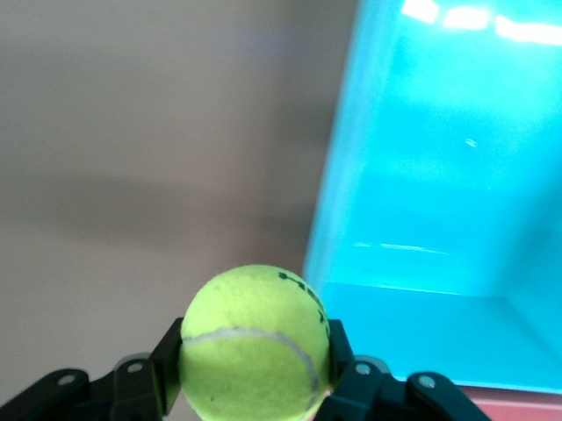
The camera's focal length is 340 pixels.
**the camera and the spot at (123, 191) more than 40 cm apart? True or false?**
false

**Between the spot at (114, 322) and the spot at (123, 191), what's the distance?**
Somewhere around 14.5 cm.

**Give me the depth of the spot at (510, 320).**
About 33.5 cm.

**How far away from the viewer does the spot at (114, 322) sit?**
I'd estimate 33.6 cm.

